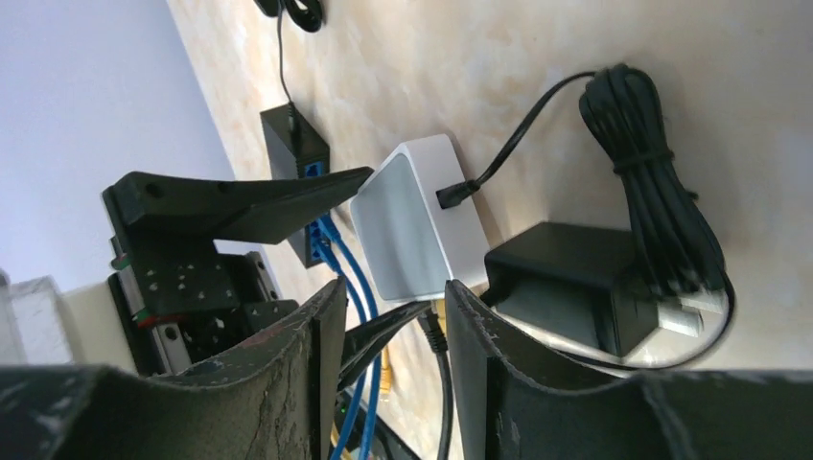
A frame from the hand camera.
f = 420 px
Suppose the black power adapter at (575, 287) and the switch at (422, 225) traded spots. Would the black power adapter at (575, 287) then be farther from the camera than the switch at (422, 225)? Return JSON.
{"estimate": "yes"}
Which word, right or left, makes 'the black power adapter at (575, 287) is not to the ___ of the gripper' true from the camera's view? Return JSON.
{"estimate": "left"}
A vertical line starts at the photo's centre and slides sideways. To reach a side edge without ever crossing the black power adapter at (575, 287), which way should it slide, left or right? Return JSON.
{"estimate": "left"}
